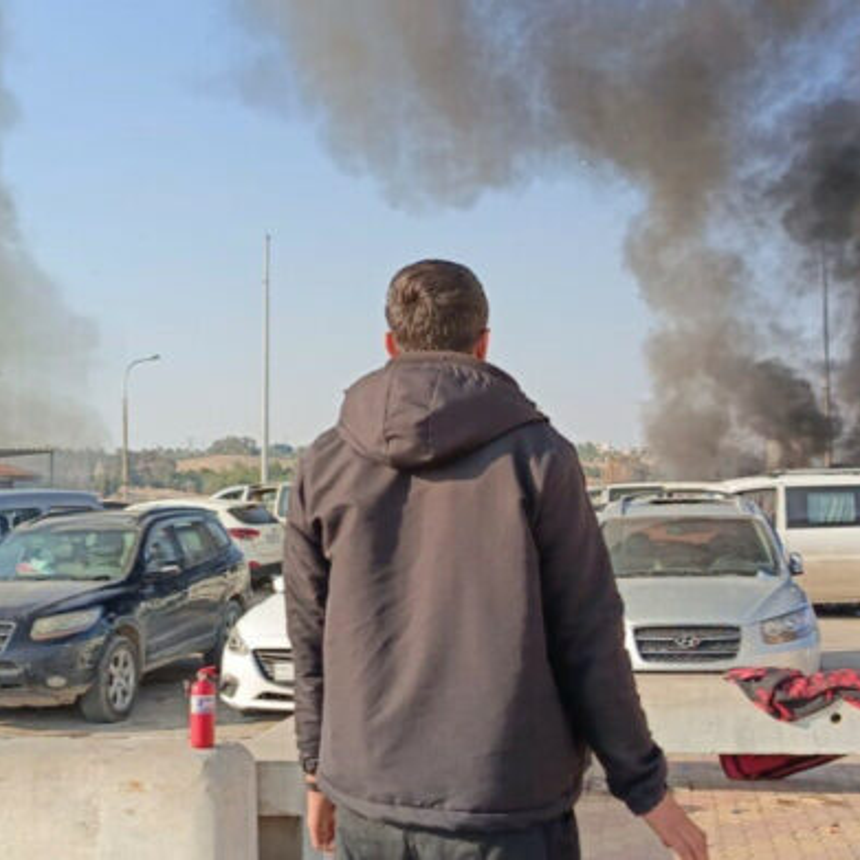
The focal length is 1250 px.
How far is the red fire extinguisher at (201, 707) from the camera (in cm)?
425.4
